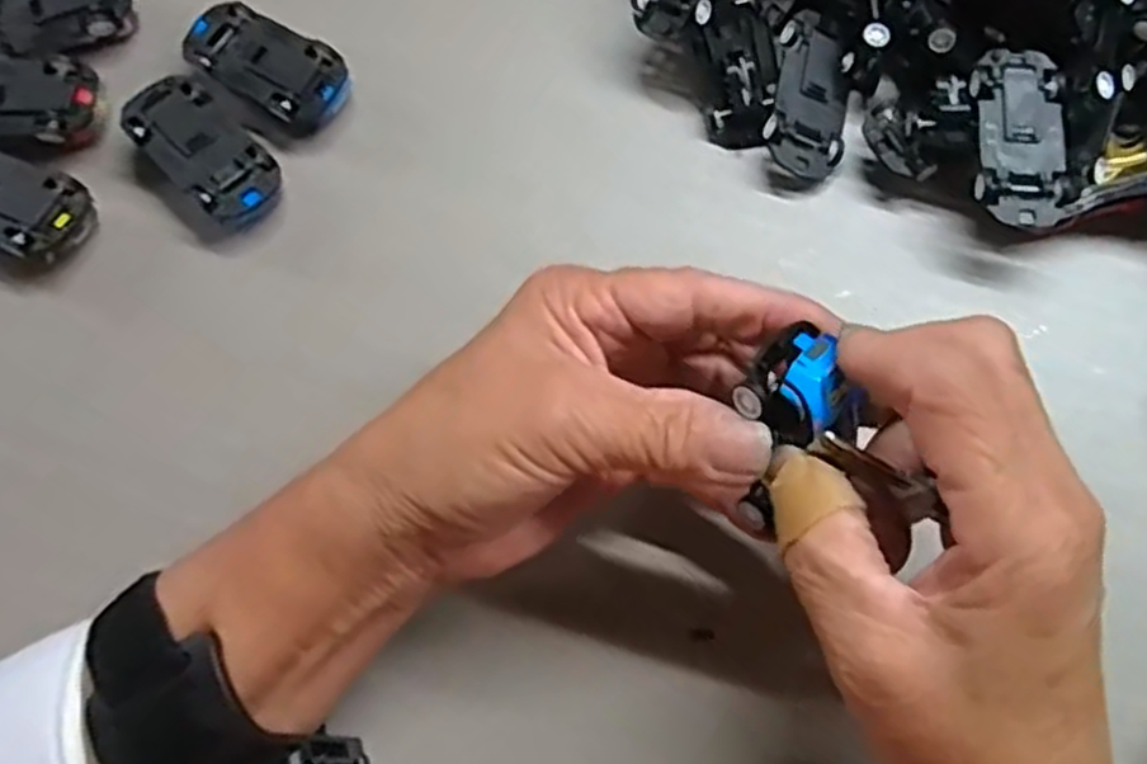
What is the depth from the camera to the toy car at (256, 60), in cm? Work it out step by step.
Opposite edges: (202, 13), (340, 111)
True size across the line of sight ≈ 6.3 cm
Size in pixels = √((340 − 202)² + (111 − 13)²) = 169 px
Focal length ≈ 960 px
Depth = focal length × true size ÷ size in pixels = 960 × 6.3 ÷ 169 = 35.8 cm
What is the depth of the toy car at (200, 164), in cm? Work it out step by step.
Opposite edges: (143, 88), (268, 213)
True size across the line of sight ≈ 6.4 cm
Size in pixels = √((268 − 143)² + (213 − 88)²) = 177 px
Depth = focal length × true size ÷ size in pixels = 960 × 6.4 ÷ 177 = 34.7 cm
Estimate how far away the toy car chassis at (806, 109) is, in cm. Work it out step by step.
Opposite edges: (816, 12), (802, 186)
True size across the line of sight ≈ 6.5 cm
Size in pixels = √((816 − 802)² + (186 − 12)²) = 175 px
Depth = focal length × true size ÷ size in pixels = 960 × 6.5 ÷ 175 = 35.7 cm
